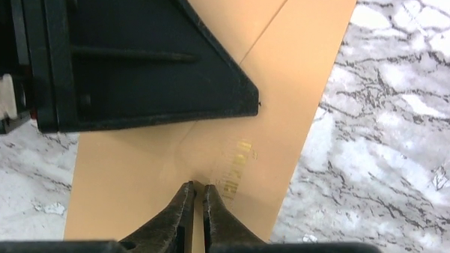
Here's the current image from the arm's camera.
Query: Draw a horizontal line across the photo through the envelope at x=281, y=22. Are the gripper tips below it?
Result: yes
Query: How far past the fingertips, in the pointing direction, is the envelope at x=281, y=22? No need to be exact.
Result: around 47 millimeters
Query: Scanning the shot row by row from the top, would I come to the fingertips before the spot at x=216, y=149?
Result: no
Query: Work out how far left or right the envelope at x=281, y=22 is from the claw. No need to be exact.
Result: right 37 millimeters
